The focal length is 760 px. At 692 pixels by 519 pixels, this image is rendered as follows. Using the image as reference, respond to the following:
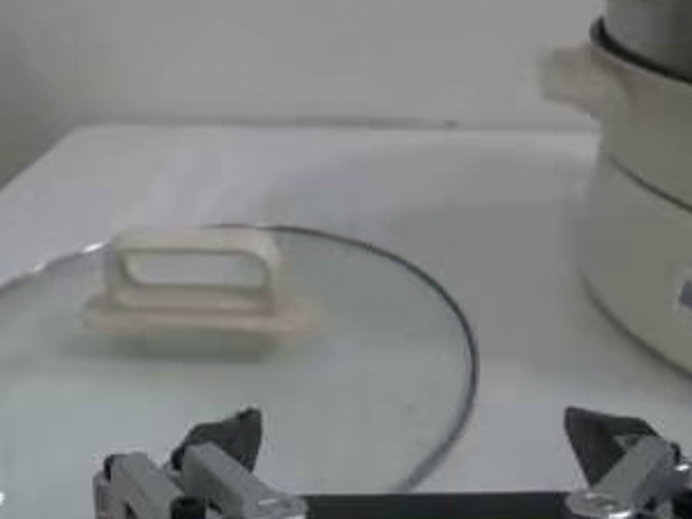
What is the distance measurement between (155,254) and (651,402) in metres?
0.254

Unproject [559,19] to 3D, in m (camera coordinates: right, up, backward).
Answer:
(0.191, 0.214, -0.665)

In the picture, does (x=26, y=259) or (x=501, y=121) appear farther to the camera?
(x=501, y=121)

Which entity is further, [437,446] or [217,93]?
[217,93]

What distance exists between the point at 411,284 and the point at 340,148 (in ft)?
0.804

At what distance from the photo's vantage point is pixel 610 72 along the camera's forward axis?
36.9 cm

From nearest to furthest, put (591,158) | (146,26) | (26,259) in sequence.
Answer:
(26,259) < (591,158) < (146,26)

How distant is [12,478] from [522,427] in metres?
0.223

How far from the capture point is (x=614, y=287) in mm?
399

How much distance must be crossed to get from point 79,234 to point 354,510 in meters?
0.417

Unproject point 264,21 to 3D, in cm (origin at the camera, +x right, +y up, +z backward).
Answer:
(-7.4, 21.6, -68.9)

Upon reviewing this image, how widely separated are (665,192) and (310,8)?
0.426 metres

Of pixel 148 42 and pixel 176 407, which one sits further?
pixel 148 42

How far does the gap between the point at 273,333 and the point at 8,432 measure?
12.7 cm

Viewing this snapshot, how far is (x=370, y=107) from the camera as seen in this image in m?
0.719

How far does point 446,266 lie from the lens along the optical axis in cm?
48.5

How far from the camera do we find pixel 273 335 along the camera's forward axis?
413mm

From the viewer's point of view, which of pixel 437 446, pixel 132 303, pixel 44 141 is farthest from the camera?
pixel 44 141

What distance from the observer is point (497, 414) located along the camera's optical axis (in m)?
0.358

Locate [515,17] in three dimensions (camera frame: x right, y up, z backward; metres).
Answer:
(0.152, 0.217, -0.668)

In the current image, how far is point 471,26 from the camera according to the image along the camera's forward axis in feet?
2.214

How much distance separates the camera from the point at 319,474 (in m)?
0.324

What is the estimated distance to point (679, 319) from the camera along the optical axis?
35.5 centimetres
